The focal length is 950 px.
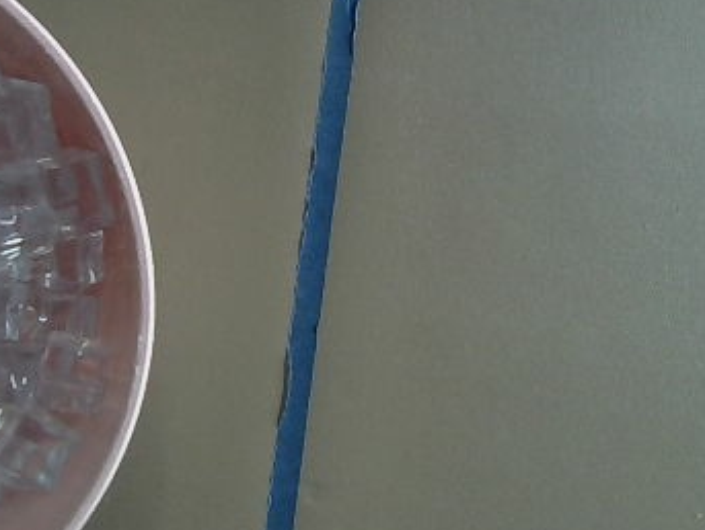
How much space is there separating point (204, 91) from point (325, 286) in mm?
82

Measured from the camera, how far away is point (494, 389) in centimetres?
34.9

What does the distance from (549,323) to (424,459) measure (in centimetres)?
6.7

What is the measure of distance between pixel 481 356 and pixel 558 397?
0.032m

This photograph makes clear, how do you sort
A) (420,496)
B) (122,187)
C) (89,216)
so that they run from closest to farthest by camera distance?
(122,187)
(89,216)
(420,496)

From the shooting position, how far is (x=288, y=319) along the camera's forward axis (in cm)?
34.0

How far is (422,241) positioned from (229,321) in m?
0.075

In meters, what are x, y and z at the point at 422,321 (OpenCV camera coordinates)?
(0.025, 0.020, 0.344)

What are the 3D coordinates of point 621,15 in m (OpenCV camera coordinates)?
(0.096, -0.089, 0.339)

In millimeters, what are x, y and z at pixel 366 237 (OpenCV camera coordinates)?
(5, -10, 340)

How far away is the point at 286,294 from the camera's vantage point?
1.113ft

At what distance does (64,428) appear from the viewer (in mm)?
287

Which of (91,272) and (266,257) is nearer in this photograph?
(91,272)

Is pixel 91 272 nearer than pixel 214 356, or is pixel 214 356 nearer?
pixel 91 272

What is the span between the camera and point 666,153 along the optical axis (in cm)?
34.5

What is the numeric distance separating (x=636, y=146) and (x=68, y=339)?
0.207 m

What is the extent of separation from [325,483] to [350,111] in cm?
13.4

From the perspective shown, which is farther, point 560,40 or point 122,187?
point 560,40

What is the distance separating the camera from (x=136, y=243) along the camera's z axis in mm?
243

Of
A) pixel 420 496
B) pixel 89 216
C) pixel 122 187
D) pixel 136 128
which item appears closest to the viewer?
pixel 122 187

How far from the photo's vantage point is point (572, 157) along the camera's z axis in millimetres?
343

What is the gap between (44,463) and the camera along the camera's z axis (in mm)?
286

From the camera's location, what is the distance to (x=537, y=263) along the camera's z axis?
0.346m
